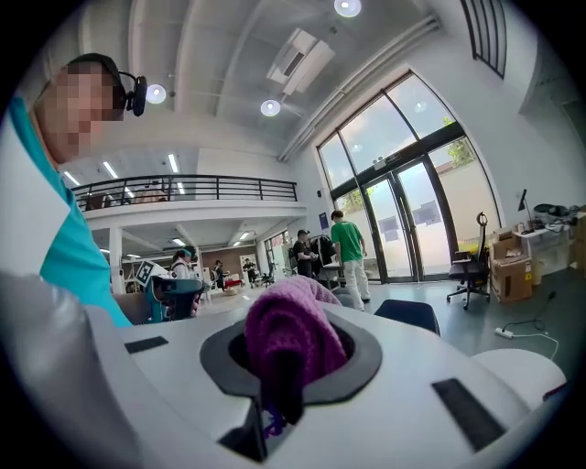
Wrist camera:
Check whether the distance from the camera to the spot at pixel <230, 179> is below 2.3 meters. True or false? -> false
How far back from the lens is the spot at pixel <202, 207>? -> 2.79 meters
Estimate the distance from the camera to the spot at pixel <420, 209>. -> 2.18 meters
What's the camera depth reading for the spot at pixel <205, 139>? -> 3.54 meters
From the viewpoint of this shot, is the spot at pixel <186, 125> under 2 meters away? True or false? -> false
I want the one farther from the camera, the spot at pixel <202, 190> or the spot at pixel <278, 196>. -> the spot at pixel <278, 196>
